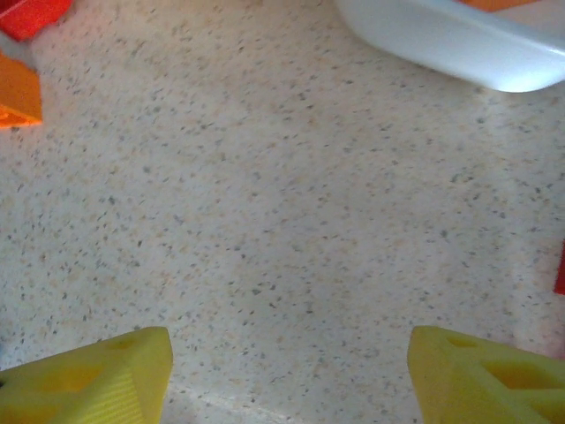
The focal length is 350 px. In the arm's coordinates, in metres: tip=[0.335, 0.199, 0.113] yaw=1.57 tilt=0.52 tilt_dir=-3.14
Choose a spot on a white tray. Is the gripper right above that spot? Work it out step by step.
White tray: pixel (510, 49)
Where the gripper would land: (288, 289)
Offset right in the picture: about 0.092 m
Offset up in the picture: about 0.104 m
Picture right, in the arm's axes = (cos(yaw), sin(yaw)) = (cos(1.57), sin(1.57)) = (0.001, 1.000)
Picture up, in the arm's axes = (-sin(yaw), cos(yaw)) = (-1.000, 0.001)
Move = offset right * picture right + offset up * picture up = 0.092 * (0.001, 1.000) + 0.104 * (-1.000, 0.001) = (-0.104, 0.092) m
New position = tip + move = (0.335, 0.199) + (-0.104, 0.092) = (0.231, 0.291) m
Length of the move = sqrt((-0.104)^2 + 0.092^2) = 0.139 m
Lined up (within 0.02 m)? 0.139 >= 0.02, so no
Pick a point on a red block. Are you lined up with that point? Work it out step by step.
Red block: pixel (22, 17)
Where the gripper would land: (288, 289)
Offset right in the picture: about -0.140 m
Offset up in the picture: about 0.148 m
Picture right, in the arm's axes = (cos(yaw), sin(yaw)) = (cos(1.57), sin(1.57)) = (0.001, 1.000)
Picture up, in the arm's axes = (-sin(yaw), cos(yaw)) = (-1.000, 0.001)
Move = offset right * picture right + offset up * picture up = -0.140 * (0.001, 1.000) + 0.148 * (-1.000, 0.001) = (-0.148, -0.140) m
New position = tip + move = (0.335, 0.199) + (-0.148, -0.140) = (0.187, 0.059) m
Length of the move = sqrt((-0.148)^2 + (-0.140)^2) = 0.204 m
Lined up (within 0.02 m)? 0.204 >= 0.02, so no
